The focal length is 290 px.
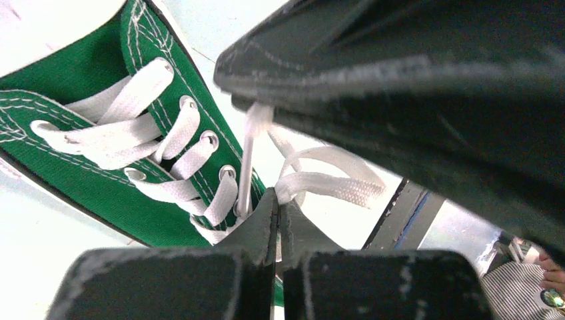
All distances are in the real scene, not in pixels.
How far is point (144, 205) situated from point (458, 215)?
1.636 feet

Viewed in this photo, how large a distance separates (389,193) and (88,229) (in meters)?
0.290

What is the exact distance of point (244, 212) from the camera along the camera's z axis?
133mm

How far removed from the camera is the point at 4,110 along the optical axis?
0.096 meters

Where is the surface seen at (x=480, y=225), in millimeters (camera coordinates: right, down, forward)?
(392, 129, 567)

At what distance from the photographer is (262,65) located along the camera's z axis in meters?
0.062

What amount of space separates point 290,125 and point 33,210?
151 millimetres

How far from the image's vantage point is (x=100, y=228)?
163 mm

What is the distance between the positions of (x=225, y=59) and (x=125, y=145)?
0.189 feet

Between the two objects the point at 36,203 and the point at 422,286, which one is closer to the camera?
the point at 422,286

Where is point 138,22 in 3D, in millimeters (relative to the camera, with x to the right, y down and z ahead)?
(-55, -52, 107)

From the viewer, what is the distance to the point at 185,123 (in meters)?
0.115

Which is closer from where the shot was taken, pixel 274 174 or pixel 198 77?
pixel 198 77

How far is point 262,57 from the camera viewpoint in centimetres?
6.4

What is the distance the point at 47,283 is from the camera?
15.6 centimetres

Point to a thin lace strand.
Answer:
(248, 157)

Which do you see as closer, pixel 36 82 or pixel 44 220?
pixel 36 82

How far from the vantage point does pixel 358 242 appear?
12.90 inches
